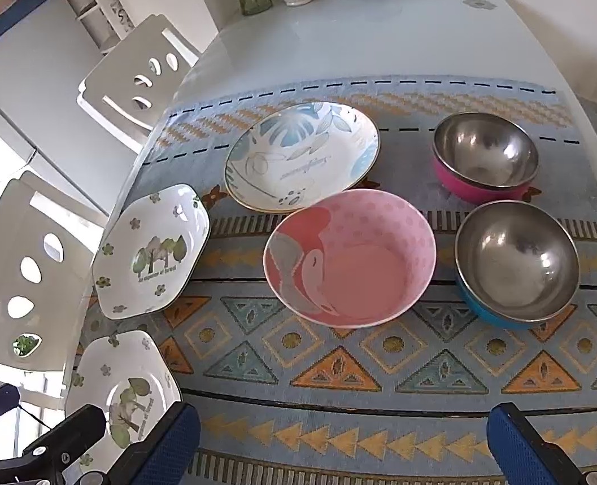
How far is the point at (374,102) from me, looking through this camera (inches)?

19.0 inches

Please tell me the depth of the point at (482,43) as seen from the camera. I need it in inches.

20.9 inches

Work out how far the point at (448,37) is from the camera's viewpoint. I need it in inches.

22.1 inches

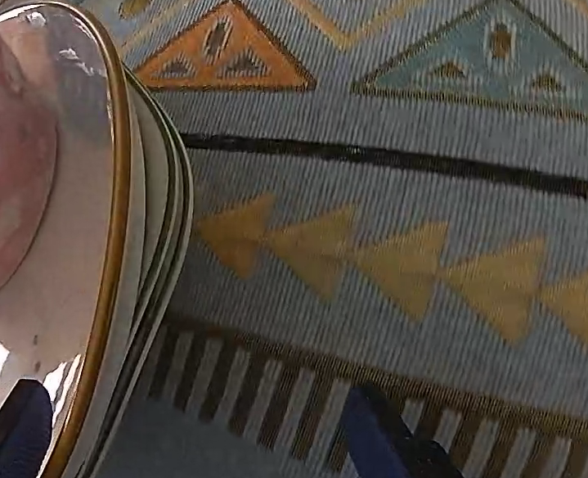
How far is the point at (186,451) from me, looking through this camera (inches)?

4.7 inches

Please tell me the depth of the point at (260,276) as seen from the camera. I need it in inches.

4.9 inches

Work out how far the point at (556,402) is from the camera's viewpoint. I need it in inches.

3.6 inches

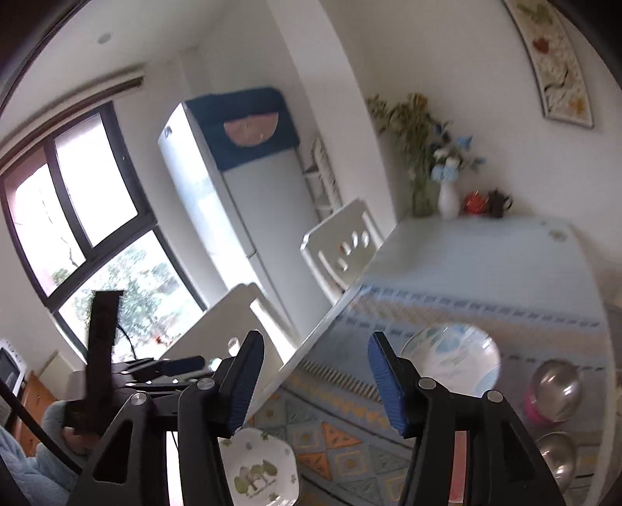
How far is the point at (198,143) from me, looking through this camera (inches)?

31.0 inches

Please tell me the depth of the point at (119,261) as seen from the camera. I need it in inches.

46.7 inches

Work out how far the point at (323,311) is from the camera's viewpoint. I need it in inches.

60.9 inches

